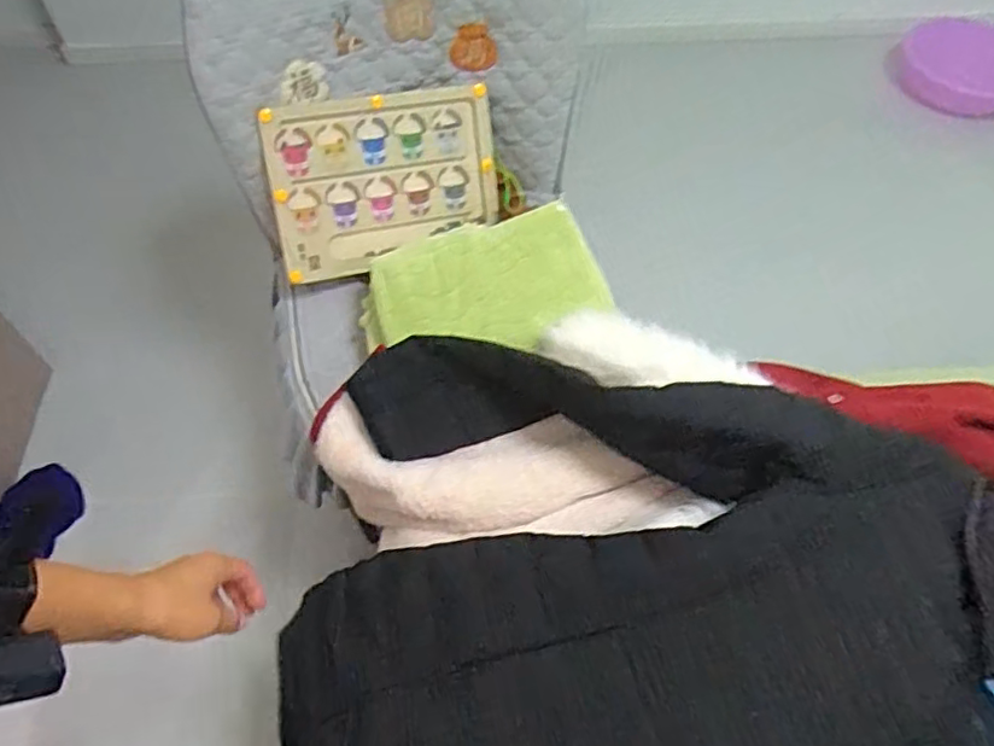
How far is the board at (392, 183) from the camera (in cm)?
90.4
